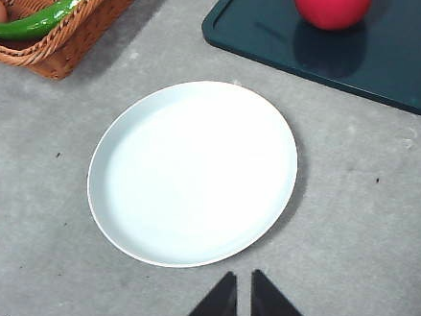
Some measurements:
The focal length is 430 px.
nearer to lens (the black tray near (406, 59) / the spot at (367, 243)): The spot at (367, 243).
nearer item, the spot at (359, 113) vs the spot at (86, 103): The spot at (359, 113).
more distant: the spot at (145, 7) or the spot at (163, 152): The spot at (145, 7).
